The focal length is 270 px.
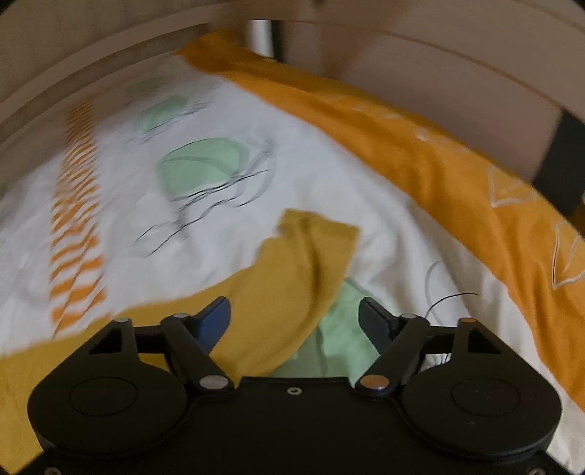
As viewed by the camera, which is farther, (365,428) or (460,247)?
(460,247)

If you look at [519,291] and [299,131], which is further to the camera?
[299,131]

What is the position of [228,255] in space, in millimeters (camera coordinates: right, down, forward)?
(-61, 14, 245)

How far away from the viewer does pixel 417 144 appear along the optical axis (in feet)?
0.848

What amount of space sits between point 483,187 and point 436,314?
0.468 feet

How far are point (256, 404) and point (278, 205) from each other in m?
0.233

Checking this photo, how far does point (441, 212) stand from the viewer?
0.225m

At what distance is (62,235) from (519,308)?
1.730ft

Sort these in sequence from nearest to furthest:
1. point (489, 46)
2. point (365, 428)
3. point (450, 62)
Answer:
point (365, 428) → point (489, 46) → point (450, 62)

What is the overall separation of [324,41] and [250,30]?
15.42 inches

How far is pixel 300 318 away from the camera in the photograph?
0.650ft

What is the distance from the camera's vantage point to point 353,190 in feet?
0.896

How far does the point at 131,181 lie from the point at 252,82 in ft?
0.986

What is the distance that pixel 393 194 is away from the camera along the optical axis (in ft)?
0.848

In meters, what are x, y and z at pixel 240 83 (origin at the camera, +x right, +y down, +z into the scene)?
(-0.110, -0.310, 0.472)

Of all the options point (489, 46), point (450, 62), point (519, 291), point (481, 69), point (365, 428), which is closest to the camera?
point (365, 428)

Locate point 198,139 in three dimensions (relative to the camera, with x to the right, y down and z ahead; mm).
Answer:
(-142, -146, 363)

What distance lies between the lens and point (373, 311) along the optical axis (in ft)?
0.386

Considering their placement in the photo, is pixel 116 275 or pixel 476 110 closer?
pixel 116 275

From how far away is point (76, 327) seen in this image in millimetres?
200

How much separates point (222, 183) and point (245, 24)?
75.9 centimetres

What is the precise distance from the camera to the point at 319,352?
180 mm

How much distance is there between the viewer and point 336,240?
24.0cm
